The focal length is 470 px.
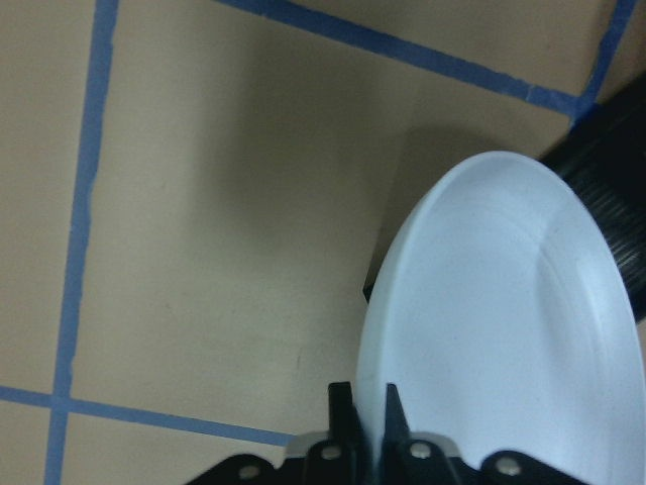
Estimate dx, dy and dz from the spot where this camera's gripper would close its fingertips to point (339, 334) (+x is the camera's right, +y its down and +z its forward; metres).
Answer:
(-0.004, -0.005, 0.112)

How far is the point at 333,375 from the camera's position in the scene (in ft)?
0.919

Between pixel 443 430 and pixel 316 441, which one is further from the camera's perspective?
pixel 443 430

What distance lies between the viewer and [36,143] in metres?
0.224

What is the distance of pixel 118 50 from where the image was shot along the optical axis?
0.704 ft

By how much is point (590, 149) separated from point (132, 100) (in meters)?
0.230

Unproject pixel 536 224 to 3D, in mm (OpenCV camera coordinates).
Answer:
(95, -9, 210)

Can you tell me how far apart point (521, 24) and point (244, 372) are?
0.236 meters

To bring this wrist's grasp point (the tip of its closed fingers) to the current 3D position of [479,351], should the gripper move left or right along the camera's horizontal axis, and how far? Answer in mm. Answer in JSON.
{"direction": "right", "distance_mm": 55}

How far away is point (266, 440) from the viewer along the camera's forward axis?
291mm

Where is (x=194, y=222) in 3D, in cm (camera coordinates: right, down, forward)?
(-6.8, -1.1, 24.3)

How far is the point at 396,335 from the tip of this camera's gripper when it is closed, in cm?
3.1

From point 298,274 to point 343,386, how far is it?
0.360ft

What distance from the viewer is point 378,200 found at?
249 millimetres

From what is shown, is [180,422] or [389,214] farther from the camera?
[180,422]

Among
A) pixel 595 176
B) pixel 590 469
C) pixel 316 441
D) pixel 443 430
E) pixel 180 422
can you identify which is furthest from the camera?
pixel 180 422

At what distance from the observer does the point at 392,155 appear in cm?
24.2

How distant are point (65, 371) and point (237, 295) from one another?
0.108 metres

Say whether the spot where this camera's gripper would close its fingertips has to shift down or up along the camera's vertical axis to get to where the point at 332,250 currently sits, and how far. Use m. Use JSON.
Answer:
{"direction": "up", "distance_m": 0.054}

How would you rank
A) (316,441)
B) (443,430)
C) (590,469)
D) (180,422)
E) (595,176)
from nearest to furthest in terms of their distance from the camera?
(316,441) → (443,430) → (590,469) → (595,176) → (180,422)

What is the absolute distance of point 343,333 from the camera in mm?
272

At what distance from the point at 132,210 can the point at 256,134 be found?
0.244ft

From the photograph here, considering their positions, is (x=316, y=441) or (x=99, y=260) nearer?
(x=316, y=441)

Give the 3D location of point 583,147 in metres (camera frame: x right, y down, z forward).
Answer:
(0.134, -0.050, 0.242)

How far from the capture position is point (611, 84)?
24.1 centimetres

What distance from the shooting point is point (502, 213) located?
7.89 inches

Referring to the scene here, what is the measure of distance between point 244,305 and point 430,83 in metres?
0.152
